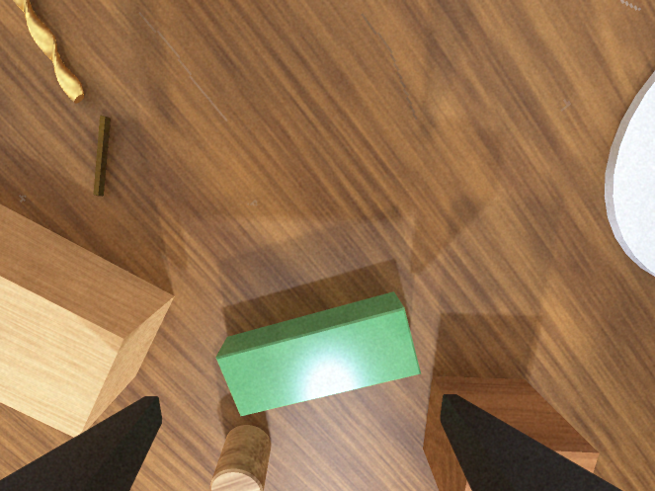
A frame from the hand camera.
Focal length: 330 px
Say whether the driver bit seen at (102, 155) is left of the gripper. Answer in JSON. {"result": true}
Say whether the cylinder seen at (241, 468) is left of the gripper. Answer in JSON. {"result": true}
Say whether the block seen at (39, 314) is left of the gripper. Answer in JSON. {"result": true}
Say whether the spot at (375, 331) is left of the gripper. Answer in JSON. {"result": false}
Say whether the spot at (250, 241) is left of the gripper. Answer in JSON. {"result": true}
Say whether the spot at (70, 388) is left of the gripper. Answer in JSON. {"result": true}
